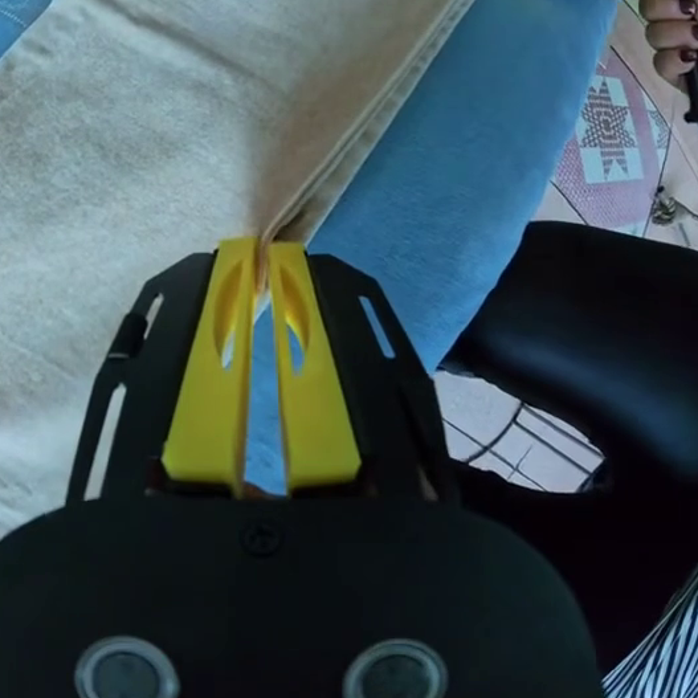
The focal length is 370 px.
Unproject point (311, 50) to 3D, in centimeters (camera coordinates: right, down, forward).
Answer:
(-1.8, -23.2, 23.2)

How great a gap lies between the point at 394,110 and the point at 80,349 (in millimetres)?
312

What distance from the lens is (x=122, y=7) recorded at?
0.600ft

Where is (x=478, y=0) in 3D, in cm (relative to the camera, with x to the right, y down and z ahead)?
(15.2, -31.8, 25.2)

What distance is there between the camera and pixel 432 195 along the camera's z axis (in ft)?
0.927

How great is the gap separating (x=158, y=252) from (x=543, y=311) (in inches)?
13.08

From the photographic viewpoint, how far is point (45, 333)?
0.232 meters

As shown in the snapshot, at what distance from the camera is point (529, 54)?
0.906 feet

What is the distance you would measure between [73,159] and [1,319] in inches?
5.91

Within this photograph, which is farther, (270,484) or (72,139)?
(270,484)

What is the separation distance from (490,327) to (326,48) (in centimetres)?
29.1

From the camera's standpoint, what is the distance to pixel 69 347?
9.41 inches

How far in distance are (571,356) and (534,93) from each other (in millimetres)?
245

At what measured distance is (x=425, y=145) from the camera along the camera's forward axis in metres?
0.272

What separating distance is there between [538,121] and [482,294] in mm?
175

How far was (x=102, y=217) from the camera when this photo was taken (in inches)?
8.73

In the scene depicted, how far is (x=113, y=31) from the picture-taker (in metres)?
0.187

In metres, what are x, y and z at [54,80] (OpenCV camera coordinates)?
(-0.229, -0.206, 0.178)

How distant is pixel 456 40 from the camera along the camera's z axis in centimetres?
25.8

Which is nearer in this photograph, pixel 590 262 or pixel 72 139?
pixel 72 139
